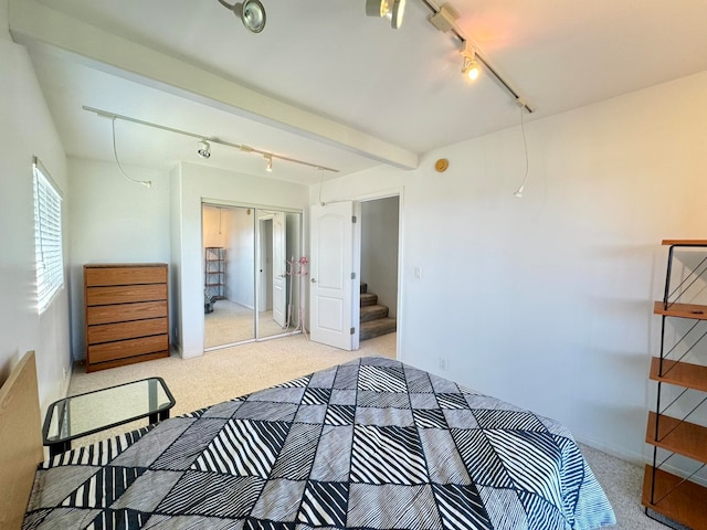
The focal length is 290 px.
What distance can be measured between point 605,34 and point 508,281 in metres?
1.67

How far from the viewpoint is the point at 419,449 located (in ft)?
3.76

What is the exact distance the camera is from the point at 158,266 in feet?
11.8

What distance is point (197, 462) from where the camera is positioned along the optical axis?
3.49 feet

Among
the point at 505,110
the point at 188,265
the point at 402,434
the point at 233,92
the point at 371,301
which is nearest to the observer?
the point at 402,434

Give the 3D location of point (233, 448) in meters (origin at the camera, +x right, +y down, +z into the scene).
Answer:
(-0.47, 0.72, 1.14)

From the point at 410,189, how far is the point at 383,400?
2.37m

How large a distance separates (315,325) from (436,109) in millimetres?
3332

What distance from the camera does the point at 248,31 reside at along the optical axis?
1421 mm

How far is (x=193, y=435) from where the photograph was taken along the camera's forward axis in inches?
47.5

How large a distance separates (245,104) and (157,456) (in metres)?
1.92

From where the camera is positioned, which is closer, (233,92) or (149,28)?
(149,28)

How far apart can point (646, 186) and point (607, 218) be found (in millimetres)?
268

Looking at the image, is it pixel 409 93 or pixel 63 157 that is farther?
pixel 63 157

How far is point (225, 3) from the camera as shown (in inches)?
44.8

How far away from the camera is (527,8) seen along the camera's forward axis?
1.25 meters

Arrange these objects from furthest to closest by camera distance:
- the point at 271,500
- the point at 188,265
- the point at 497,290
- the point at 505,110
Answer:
the point at 188,265, the point at 497,290, the point at 505,110, the point at 271,500

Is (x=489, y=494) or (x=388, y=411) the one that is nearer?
(x=489, y=494)

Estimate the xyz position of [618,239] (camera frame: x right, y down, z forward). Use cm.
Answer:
(181, -18, 198)

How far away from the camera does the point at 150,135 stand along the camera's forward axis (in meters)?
2.71

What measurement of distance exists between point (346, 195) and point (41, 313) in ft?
10.5

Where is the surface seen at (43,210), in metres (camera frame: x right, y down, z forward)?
(-2.14, -0.38, 2.00)

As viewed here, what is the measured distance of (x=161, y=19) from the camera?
1339mm
